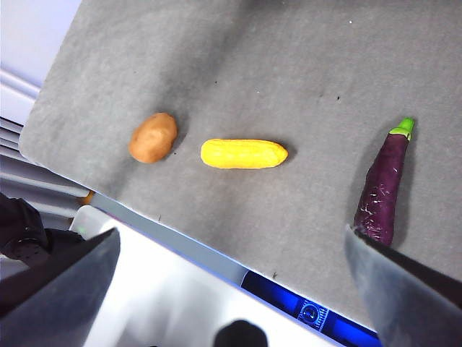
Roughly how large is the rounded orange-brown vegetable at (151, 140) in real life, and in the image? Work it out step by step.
Physical size ≈ 9.3 cm
Edges: (134, 157), (174, 118)
Size in pixels = √((174 − 134)² + (157 − 118)²) = 56 px
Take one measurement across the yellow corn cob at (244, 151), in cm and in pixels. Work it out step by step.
Physical size ≈ 3.9 cm
Edges: (244, 139), (244, 168)
Size in pixels = 168 − 139 = 29 px
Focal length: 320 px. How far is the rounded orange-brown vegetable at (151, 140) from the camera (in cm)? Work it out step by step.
Depth = focal length × physical size ÷ size in pixels = 320 × 9.3 ÷ 56 = 53.1 cm
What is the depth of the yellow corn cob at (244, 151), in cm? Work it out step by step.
Depth = focal length × physical size ÷ size in pixels = 320 × 3.9 ÷ 29 = 43.0 cm
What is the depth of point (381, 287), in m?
0.11
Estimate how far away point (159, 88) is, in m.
0.62
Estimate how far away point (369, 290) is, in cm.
11.4
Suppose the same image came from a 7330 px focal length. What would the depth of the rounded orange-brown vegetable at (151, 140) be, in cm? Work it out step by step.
Depth = focal length × physical size ÷ size in pixels = 7330 × 9.3 ÷ 56 = 1217.3 cm
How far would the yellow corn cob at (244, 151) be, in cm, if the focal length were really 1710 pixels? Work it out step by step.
Depth = focal length × physical size ÷ size in pixels = 1710 × 3.9 ÷ 29 = 230.0 cm
